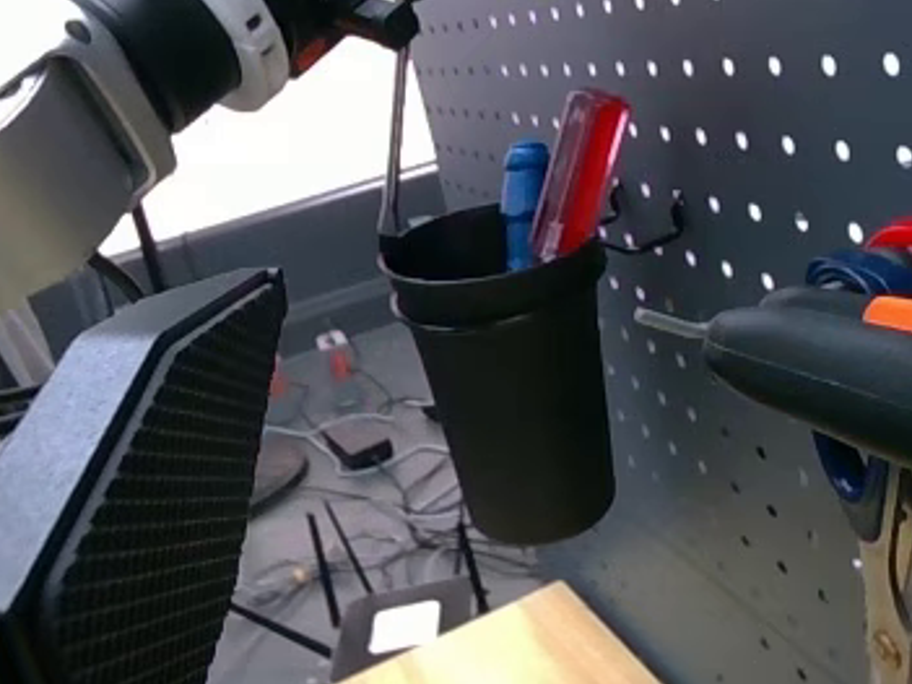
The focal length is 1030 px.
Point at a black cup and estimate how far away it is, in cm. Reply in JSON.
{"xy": [505, 336], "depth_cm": 34.1}
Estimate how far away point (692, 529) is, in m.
0.447
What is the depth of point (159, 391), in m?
0.075
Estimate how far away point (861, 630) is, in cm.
34.1
